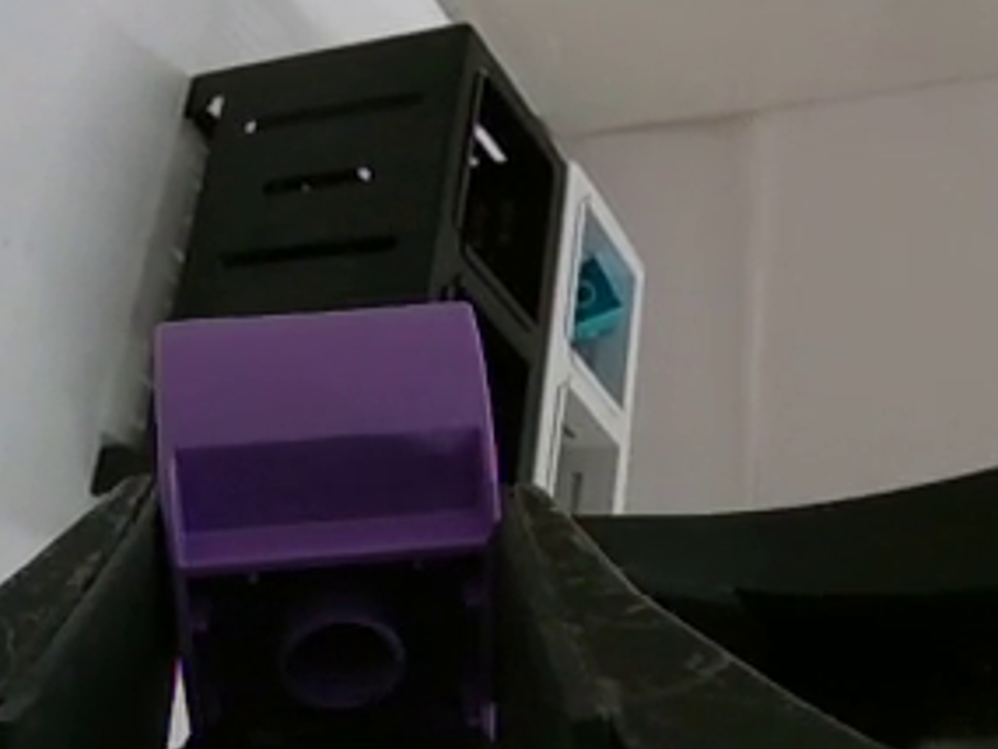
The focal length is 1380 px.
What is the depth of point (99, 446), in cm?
51.8
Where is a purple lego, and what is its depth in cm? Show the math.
Pixel: (323, 439)
Opposite edges: (319, 315), (342, 723)
Apparent size = √((342 - 319)² + (723 - 315)²) = 409 px
Physical size ≈ 4.2 cm
Depth = focal length · physical size / apparent size = 1380 · 4.2 / 409 = 14.2 cm
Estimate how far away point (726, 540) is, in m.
0.181
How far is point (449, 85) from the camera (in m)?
0.512
